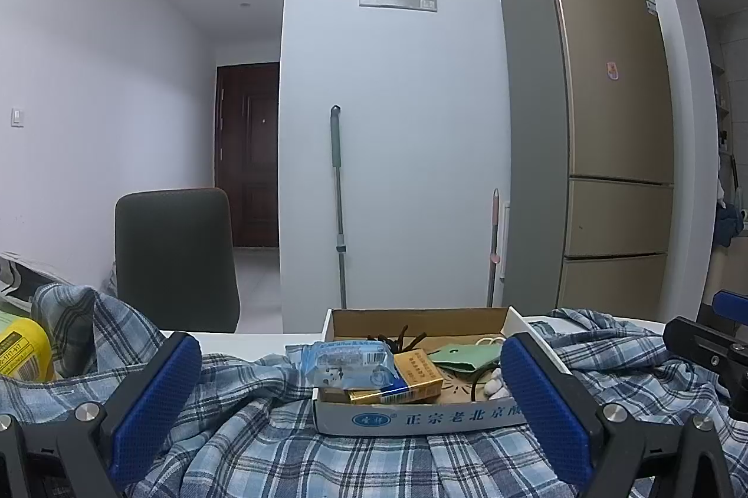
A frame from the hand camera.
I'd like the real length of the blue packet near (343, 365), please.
8.0 cm
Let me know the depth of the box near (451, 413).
26.6 cm
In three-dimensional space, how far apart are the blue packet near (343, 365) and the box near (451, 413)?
10.1 cm
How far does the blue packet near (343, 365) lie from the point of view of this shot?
29.0 cm
